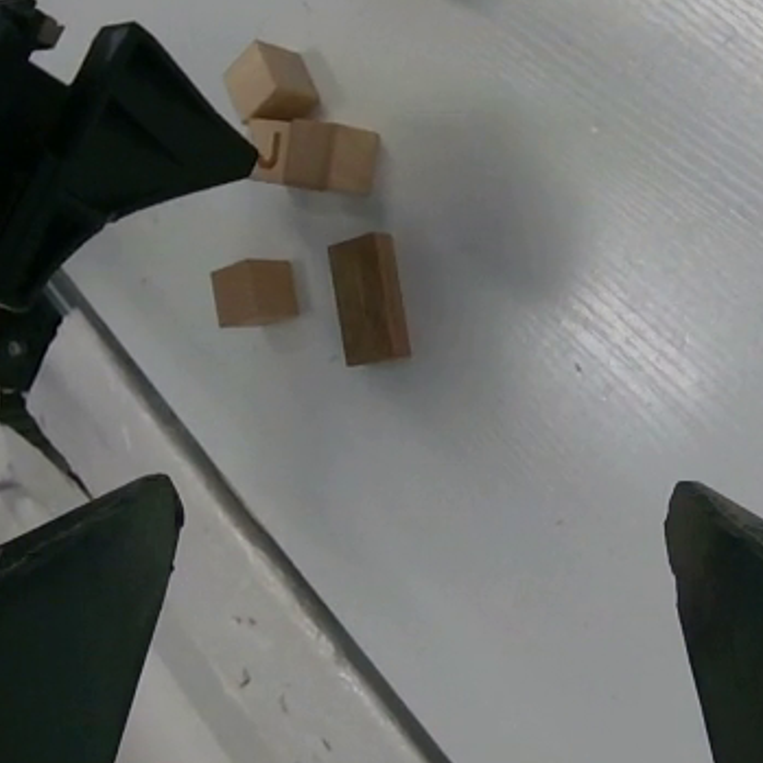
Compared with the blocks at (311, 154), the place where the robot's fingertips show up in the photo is lower.
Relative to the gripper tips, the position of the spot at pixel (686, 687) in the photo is lower.
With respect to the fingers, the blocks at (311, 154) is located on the left.
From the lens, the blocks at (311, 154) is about 39.7 centimetres away.
